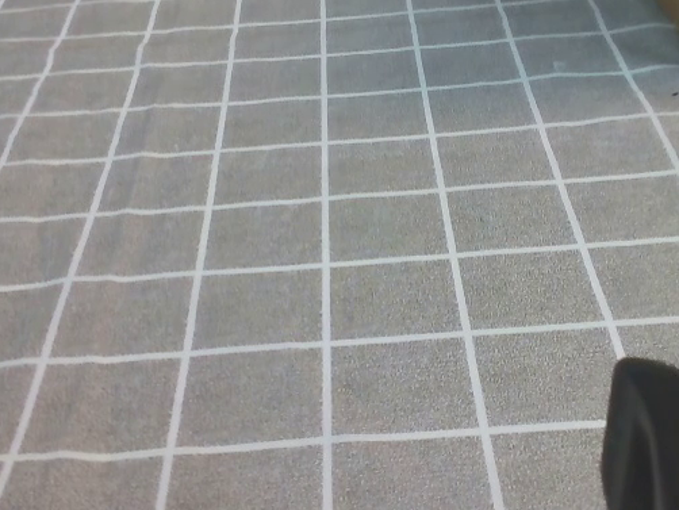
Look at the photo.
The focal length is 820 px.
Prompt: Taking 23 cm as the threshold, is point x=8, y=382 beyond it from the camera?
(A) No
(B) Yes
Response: B

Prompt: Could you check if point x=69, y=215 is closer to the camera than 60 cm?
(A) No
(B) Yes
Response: B

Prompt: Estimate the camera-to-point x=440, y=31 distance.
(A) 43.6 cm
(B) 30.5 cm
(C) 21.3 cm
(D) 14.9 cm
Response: A

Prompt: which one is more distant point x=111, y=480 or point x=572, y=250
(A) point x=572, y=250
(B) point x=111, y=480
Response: A

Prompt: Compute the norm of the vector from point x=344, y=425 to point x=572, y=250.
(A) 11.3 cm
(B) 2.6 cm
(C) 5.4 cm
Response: A

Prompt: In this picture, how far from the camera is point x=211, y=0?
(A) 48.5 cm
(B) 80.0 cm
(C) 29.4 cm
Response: A

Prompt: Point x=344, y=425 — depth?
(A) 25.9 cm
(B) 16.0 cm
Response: A

